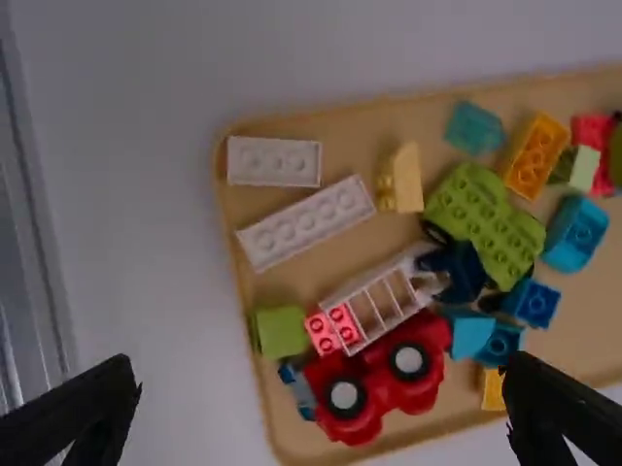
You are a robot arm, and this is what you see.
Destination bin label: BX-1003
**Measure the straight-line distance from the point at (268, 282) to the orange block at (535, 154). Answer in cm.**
Approximately 22.9 cm

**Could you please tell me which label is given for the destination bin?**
The destination bin label is BX-1003.

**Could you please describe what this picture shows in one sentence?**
A tan tray or board holding colourful toy building blocks and toy vehicle pieces sits on a pale surface, with dark gripper fingers at the lower corners.

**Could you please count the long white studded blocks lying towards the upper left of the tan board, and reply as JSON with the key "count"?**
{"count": 2}

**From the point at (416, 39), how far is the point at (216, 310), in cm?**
Approximately 26.1 cm

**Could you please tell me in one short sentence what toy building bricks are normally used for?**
They are normally used for joining together to build toy models and structures.

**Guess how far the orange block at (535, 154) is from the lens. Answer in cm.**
Approximately 29.5 cm

